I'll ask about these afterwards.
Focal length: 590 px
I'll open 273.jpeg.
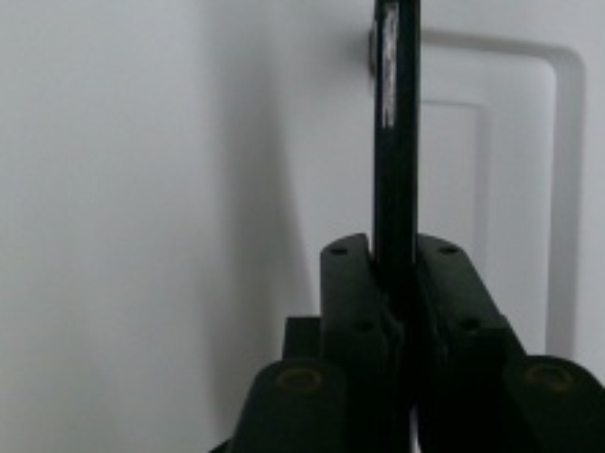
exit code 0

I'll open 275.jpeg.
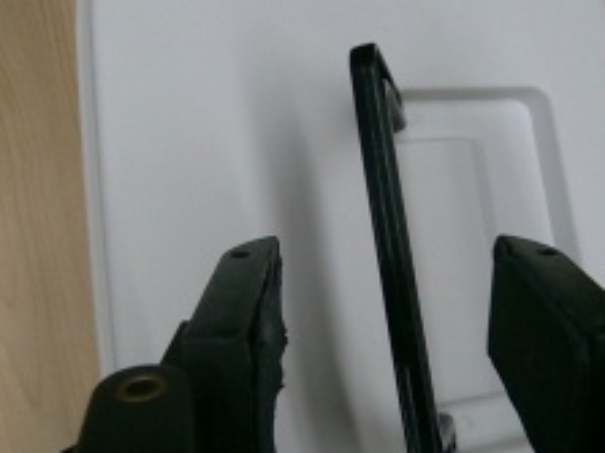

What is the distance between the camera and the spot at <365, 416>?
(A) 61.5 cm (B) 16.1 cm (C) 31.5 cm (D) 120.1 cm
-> (B)
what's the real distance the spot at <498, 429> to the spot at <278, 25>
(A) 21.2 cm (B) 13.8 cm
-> (B)
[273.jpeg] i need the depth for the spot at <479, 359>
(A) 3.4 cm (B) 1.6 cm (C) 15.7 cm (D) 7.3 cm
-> (D)
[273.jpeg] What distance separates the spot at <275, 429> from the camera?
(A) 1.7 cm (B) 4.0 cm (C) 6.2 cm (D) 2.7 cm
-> (C)
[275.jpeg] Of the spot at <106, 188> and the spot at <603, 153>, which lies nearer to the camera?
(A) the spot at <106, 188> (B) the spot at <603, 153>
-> (A)
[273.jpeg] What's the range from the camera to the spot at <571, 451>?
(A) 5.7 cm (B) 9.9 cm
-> (A)
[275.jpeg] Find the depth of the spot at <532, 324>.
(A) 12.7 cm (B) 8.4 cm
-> (B)
